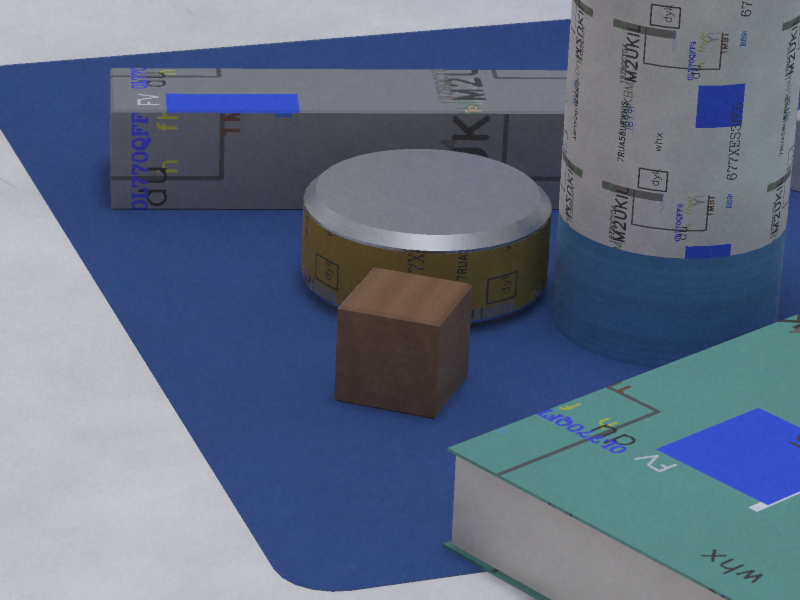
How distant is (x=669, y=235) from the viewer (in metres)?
1.02

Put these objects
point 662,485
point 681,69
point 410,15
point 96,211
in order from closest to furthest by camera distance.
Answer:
point 662,485 → point 681,69 → point 96,211 → point 410,15

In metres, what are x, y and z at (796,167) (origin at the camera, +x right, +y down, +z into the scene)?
(0.148, -0.050, 1.176)

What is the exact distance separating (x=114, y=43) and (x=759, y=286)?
37.0cm

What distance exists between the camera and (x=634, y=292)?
102.7 cm

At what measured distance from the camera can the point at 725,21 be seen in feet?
3.23

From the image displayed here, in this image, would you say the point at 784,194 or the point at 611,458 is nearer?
the point at 611,458

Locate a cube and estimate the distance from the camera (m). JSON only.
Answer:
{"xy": [403, 342], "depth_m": 0.987}

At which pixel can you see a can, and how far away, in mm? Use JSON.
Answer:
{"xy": [429, 227], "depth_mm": 1047}

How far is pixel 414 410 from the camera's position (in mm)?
995

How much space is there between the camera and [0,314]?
1056 millimetres

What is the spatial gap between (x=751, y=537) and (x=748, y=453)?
2.00 inches

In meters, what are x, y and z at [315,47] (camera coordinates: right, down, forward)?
(-0.035, -0.105, 1.306)

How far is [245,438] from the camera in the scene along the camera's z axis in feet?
3.21

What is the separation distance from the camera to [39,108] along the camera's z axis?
1.23 meters

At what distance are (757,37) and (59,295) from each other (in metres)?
0.26

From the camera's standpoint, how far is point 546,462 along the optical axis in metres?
0.90

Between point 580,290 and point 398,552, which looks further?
point 580,290

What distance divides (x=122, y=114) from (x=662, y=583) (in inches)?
13.77
